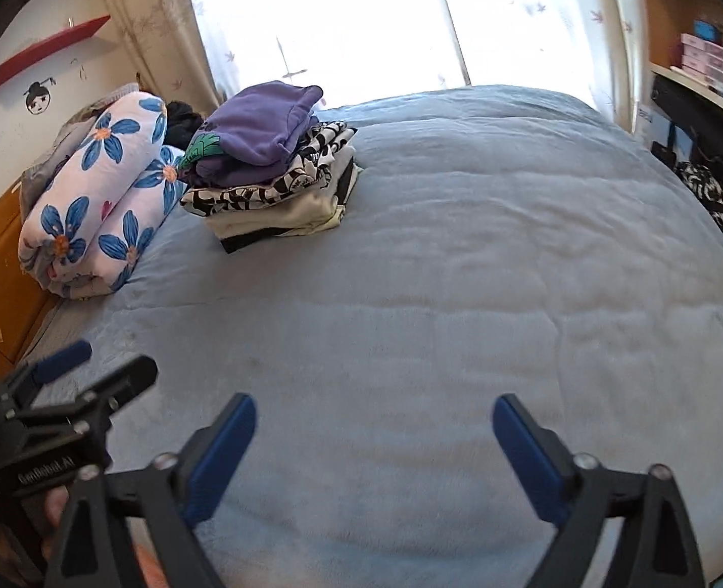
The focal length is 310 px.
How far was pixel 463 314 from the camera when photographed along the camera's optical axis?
0.322 m

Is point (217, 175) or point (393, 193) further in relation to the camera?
point (393, 193)

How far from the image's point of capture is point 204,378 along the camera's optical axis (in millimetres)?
355

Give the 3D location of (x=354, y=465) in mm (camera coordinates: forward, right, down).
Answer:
(241, -7, 151)

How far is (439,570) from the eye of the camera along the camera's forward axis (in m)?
0.162

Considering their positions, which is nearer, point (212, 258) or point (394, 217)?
point (394, 217)

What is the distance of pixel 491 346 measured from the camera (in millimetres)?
287

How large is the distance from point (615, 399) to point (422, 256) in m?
0.294

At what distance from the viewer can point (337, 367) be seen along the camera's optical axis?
316 mm

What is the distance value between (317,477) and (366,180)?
1.715 ft

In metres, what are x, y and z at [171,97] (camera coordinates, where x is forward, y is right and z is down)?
(1.023, -0.903, -0.934)

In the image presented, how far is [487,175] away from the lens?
1.681 feet

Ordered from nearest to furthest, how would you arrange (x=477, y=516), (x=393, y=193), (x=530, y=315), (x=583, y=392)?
(x=477, y=516)
(x=583, y=392)
(x=530, y=315)
(x=393, y=193)

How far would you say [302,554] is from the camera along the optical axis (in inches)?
7.67

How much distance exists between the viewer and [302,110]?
0.495 meters

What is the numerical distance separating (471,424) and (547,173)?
0.493 metres

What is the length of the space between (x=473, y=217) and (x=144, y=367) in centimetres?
44.2

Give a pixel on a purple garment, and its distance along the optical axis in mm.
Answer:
[261, 127], 460 mm
